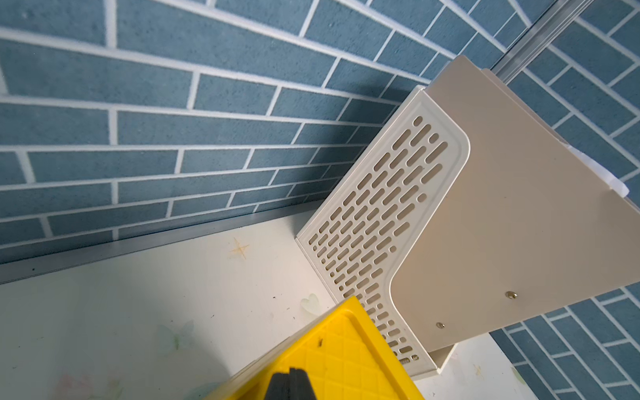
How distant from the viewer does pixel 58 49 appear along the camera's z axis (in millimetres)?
159

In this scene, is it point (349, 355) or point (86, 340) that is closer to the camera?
point (349, 355)

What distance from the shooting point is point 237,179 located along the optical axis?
36.9 cm

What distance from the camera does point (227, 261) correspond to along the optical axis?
14.14 inches

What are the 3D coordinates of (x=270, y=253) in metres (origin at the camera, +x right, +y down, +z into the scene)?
(-0.080, 0.081, 0.408)

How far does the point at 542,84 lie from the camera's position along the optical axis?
0.563 meters

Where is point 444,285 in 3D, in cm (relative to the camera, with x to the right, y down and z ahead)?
(14.8, 9.9, 33.6)

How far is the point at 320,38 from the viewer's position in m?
0.280

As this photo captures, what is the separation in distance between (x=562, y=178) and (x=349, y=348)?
247mm

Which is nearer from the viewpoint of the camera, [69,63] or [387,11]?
[69,63]

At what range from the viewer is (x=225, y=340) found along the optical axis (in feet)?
0.971

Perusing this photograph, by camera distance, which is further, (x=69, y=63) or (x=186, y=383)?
(x=186, y=383)

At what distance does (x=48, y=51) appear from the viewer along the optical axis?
157 millimetres

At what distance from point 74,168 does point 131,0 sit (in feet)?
0.477

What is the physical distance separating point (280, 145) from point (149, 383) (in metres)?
0.299

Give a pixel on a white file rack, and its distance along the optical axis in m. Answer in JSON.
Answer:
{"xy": [378, 216], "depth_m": 0.357}

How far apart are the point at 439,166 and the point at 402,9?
16.7 centimetres

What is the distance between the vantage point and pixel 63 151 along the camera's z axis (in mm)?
201
